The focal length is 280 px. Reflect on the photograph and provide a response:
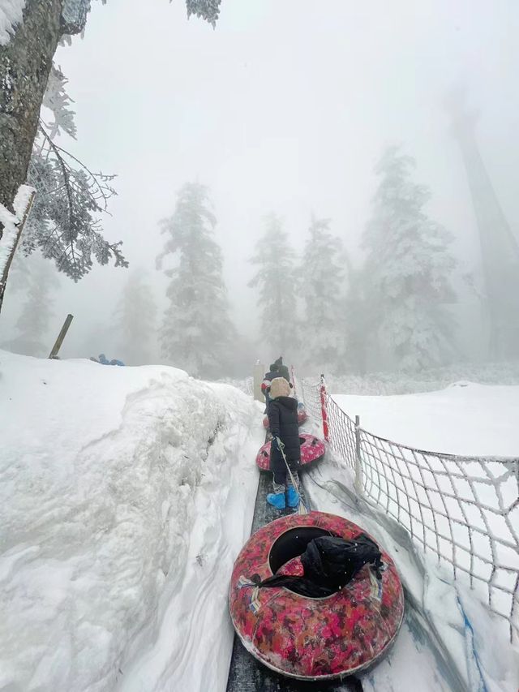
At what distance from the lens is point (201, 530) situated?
331cm

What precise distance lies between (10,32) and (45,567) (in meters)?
4.82

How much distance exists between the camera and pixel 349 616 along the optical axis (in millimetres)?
2102

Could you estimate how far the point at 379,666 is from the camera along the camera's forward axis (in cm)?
221

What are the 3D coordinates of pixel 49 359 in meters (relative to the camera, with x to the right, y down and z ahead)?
(-2.81, 0.18, 3.75)

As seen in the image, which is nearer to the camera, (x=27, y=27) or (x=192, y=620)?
(x=192, y=620)

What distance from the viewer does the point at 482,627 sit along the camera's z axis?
205cm

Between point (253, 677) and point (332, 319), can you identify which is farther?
point (332, 319)

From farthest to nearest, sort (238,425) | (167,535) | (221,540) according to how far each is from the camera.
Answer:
1. (238,425)
2. (221,540)
3. (167,535)

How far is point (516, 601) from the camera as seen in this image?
194 cm

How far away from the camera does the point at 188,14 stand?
533cm

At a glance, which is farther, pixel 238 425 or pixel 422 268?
pixel 422 268

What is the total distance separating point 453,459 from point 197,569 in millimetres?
2711

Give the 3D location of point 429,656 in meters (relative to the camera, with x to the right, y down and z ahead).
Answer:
(1.33, 2.42, 2.20)

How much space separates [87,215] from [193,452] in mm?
5221

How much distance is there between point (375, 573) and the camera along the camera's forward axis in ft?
7.78

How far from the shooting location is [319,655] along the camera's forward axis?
1.98 meters

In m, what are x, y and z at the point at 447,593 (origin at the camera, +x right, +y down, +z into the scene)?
(1.55, 2.04, 2.32)

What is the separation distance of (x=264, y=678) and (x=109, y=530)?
5.60ft

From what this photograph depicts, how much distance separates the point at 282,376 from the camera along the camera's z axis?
915 centimetres

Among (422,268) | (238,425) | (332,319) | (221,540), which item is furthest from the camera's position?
(332,319)

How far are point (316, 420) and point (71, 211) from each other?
7.87 meters

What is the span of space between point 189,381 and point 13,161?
11.9 feet
